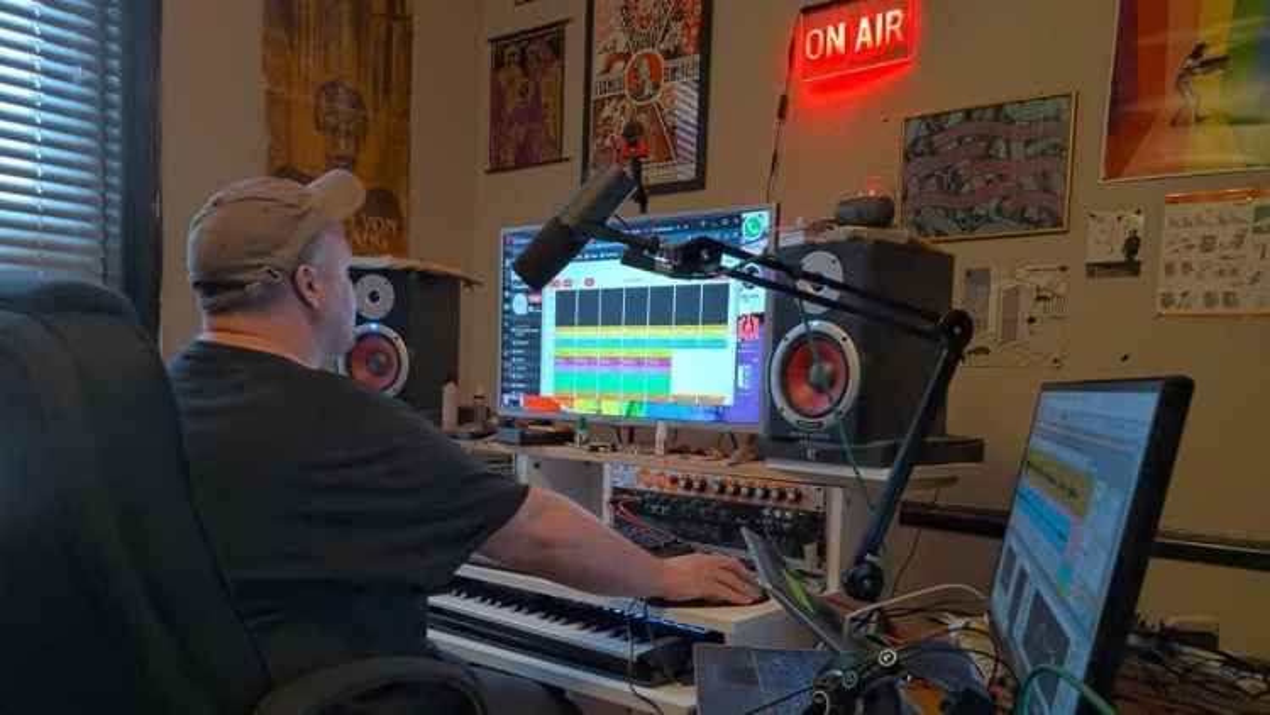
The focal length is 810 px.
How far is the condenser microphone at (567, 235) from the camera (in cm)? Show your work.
Opposite edges: (520, 279), (632, 166)
True size parallel to the image plane ≈ 19.7 cm
Size in the image = √((632 - 520)² + (279 - 166)²) = 159 px
Distance = focal length × true size / size in the image = 810 × 19.7 / 159 = 100.4 cm
